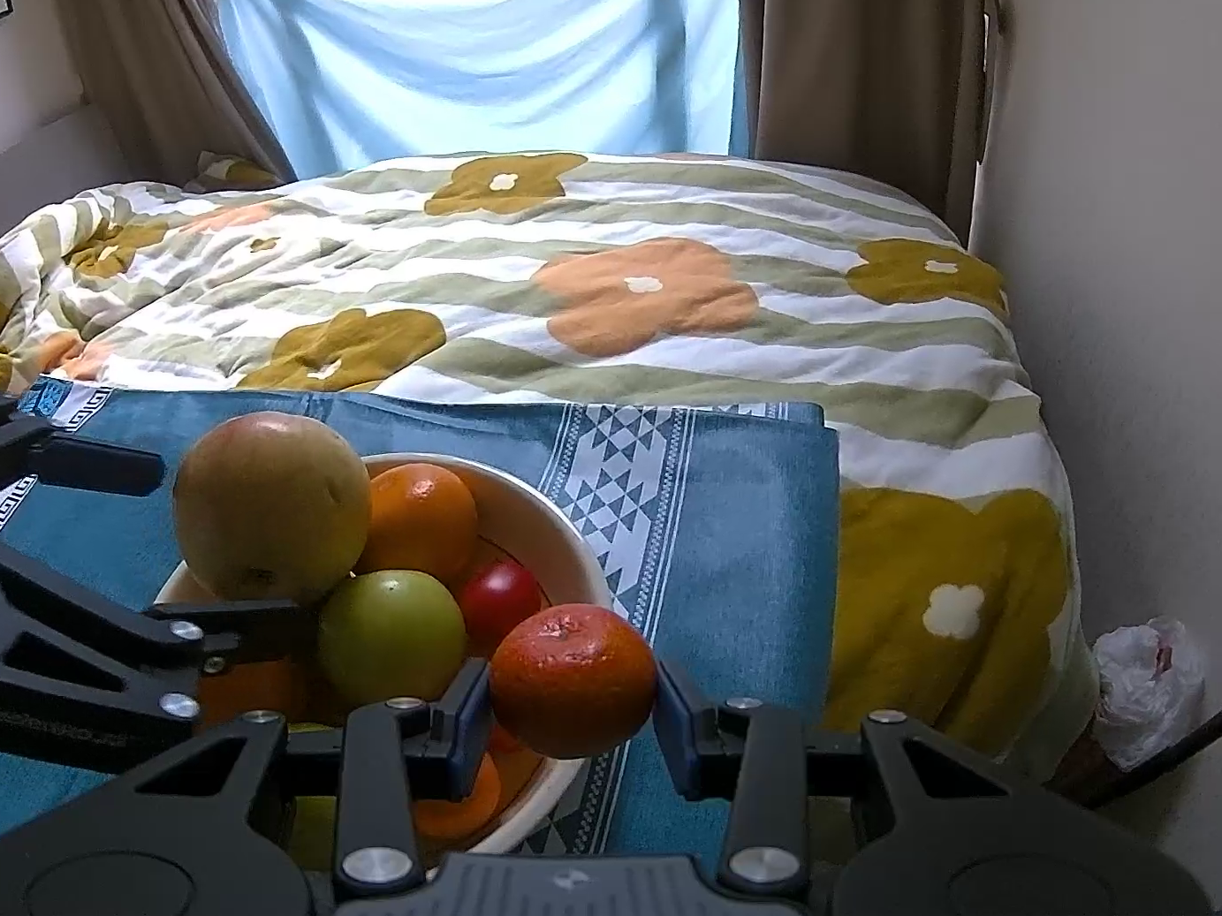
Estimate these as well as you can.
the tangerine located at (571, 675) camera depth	0.13 m
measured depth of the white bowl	0.27 m
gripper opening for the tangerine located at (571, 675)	0.03 m
